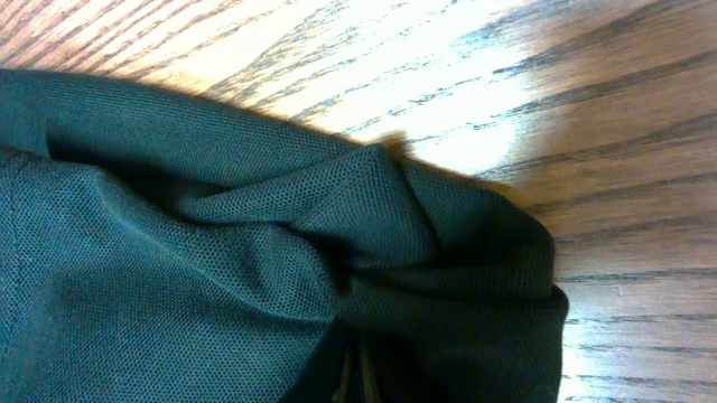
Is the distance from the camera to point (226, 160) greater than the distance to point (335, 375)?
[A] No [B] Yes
B
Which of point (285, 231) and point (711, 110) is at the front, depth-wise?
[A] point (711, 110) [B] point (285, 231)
A
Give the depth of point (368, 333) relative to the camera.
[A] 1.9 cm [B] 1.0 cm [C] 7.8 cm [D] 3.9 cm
C
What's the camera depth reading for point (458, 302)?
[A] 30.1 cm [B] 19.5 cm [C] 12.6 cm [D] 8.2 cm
D
